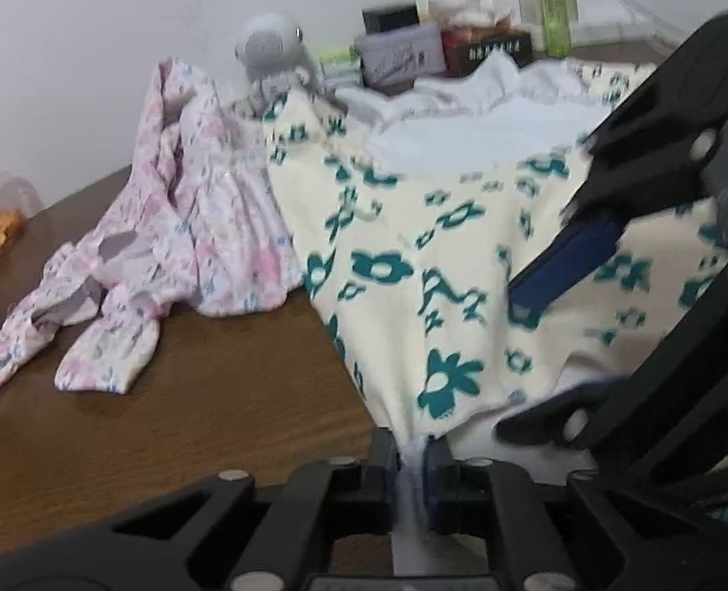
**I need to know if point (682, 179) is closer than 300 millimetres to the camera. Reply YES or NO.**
YES

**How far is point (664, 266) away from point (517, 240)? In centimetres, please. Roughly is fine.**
7 centimetres

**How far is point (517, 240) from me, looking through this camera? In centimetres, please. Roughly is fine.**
24 centimetres

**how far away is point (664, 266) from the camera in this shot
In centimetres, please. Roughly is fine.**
21 centimetres

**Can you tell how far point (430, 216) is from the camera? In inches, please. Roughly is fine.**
10 inches

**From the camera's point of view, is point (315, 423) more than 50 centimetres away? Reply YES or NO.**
NO

